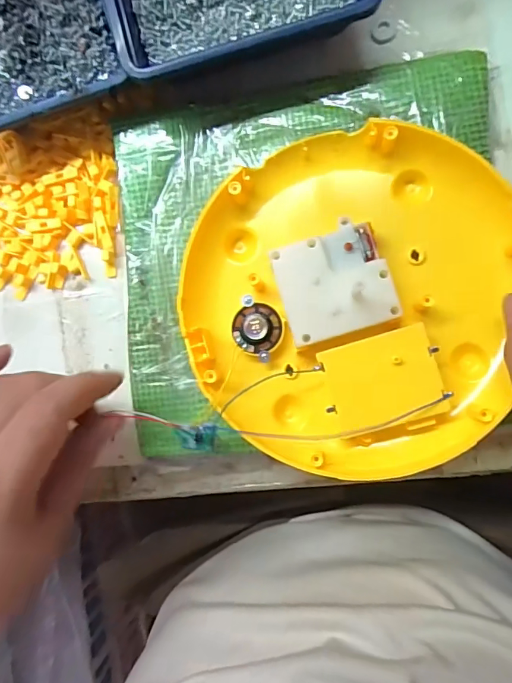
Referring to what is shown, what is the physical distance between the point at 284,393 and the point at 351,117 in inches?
6.68

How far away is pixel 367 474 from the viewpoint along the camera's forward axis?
228 mm

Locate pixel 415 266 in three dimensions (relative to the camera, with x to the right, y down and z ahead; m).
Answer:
(0.089, -0.042, 0.241)

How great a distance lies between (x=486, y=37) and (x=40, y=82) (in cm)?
27.5

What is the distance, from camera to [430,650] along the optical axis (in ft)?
0.72

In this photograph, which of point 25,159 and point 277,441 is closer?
point 277,441

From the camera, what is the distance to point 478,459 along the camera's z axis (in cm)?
26.0

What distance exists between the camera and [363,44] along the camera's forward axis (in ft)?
0.90

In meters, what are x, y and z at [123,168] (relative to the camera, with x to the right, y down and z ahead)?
(-0.083, -0.109, 0.272)

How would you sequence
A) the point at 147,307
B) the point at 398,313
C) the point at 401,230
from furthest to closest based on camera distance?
the point at 147,307
the point at 401,230
the point at 398,313

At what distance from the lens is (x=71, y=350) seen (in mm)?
288

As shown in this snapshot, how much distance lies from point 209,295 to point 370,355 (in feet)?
0.32

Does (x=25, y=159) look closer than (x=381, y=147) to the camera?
No

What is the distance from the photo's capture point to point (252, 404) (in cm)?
24.5

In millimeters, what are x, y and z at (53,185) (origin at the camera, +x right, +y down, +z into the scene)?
(-134, -103, 285)

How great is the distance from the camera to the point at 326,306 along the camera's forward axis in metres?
0.22

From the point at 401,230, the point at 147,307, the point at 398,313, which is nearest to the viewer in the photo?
the point at 398,313

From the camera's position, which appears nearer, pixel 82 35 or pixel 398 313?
pixel 398 313

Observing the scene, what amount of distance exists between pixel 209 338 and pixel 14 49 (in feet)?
0.70

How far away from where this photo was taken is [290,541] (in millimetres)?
307

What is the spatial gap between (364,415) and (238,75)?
225 millimetres

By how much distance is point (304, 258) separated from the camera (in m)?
0.23

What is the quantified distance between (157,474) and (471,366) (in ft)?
0.67
